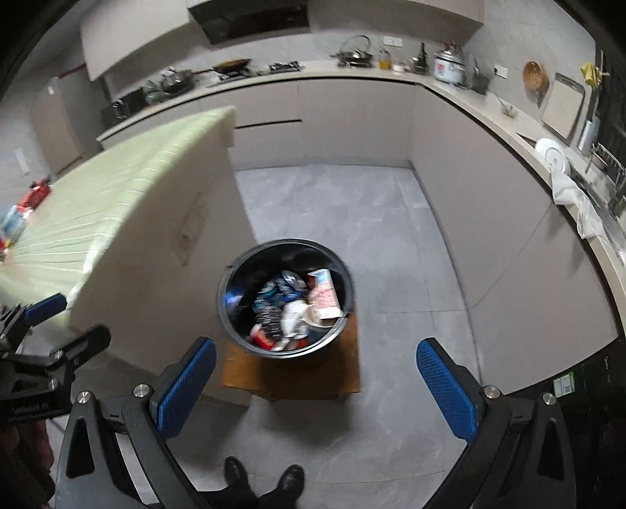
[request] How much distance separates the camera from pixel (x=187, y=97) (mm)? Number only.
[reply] 1296
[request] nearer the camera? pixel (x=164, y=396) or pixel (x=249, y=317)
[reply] pixel (x=164, y=396)
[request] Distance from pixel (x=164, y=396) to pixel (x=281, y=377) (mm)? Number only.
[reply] 532
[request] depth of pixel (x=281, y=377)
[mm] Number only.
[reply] 547
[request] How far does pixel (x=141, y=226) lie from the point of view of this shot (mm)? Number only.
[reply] 330
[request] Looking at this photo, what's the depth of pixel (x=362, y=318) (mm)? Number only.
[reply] 1086
